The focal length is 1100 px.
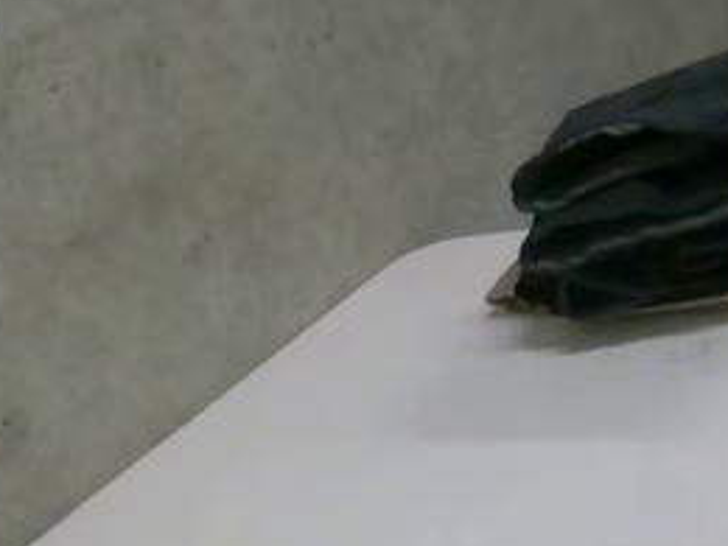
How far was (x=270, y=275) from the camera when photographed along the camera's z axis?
908mm

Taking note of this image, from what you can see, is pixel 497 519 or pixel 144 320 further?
pixel 144 320

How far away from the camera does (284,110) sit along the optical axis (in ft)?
3.062

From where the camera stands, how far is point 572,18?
128.4 cm

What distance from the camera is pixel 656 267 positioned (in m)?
0.629

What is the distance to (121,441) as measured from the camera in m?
0.788

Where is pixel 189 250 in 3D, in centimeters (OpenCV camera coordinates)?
(-13.5, -1.7, 84.8)

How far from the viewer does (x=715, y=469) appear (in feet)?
1.638

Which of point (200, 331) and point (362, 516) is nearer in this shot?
point (362, 516)

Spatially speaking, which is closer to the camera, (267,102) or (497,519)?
(497,519)

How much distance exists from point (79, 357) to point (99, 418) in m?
0.046

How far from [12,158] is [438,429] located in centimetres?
34.2

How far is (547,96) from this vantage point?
1.233m

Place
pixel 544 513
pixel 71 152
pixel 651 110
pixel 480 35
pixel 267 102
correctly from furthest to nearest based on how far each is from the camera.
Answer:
pixel 480 35, pixel 267 102, pixel 71 152, pixel 651 110, pixel 544 513

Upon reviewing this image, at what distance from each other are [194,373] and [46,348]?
12.9cm

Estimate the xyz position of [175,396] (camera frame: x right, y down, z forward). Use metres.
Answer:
(-0.142, 0.093, 0.825)

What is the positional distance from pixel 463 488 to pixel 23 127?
1.305 ft

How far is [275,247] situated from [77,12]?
0.804 ft

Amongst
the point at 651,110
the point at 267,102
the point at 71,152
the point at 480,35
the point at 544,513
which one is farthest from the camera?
the point at 480,35

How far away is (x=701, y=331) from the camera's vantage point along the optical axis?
0.631 meters

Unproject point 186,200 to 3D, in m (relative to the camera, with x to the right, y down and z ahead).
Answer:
(-0.137, -0.056, 0.850)

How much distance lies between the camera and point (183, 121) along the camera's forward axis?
853mm

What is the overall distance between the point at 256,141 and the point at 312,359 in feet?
0.627
